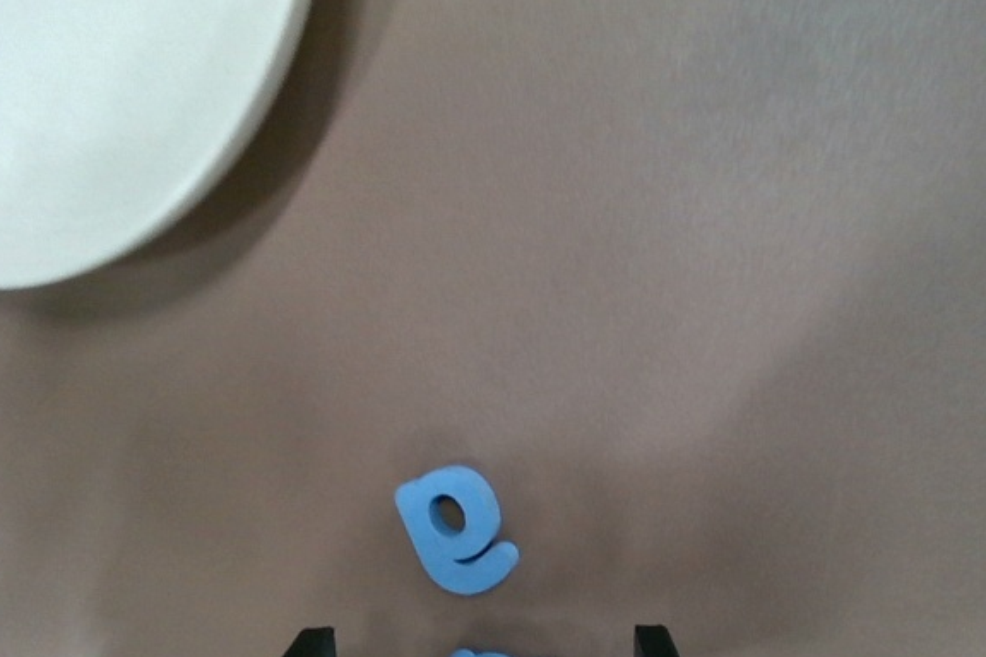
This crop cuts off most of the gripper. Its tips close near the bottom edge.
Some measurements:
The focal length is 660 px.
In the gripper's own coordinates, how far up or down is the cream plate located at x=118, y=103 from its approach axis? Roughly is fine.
6 in up.

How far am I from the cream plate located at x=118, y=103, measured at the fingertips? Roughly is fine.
7 in.

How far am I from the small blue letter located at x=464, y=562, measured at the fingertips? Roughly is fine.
1 in.

